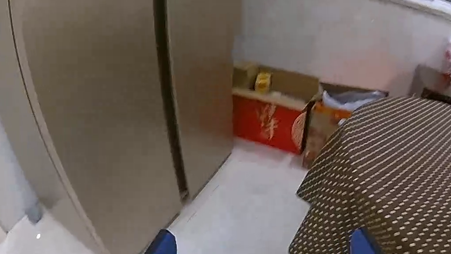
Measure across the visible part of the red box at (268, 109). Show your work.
Real span: about 43.9 cm
Endpoints: (259, 142), (280, 70)
Span in pixels = sqrt((280 - 259)^2 + (142 - 70)^2) = 75 px
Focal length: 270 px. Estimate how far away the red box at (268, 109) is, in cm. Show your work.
Depth = focal length * real span / span in pixels = 270 * 43.9 / 75 = 158.0 cm
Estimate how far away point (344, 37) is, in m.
1.288
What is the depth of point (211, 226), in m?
1.125
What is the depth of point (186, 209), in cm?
118.3
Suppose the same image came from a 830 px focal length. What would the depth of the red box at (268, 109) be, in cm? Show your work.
Depth = focal length * real span / span in pixels = 830 * 43.9 / 75 = 485.8 cm
